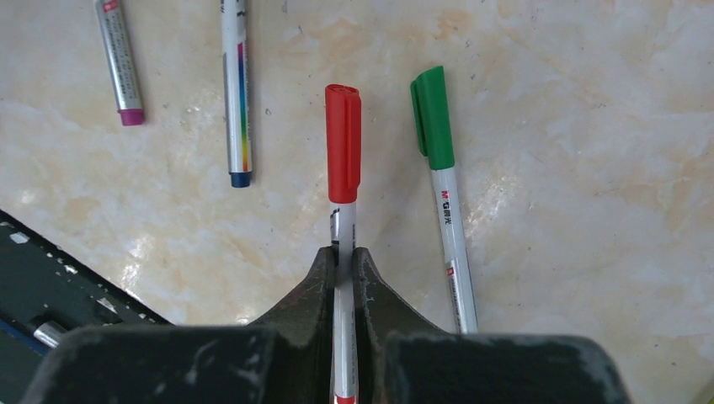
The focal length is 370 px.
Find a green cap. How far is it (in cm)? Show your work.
Location: (429, 104)
Edge pixels: (426, 71), (438, 169)
Size in pixels = √((438 − 426)² + (169 − 71)²) = 99 px
True size ≈ 4.1 cm
Distance = focal length × true size / size in pixels = 370 × 4.1 / 99 = 15.3 cm
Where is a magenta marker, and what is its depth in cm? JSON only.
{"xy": [112, 24], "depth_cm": 16.3}
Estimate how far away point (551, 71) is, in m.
0.150
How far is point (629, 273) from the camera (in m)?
0.164
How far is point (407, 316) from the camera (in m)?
0.077
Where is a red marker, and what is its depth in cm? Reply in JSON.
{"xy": [343, 101], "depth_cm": 12.2}
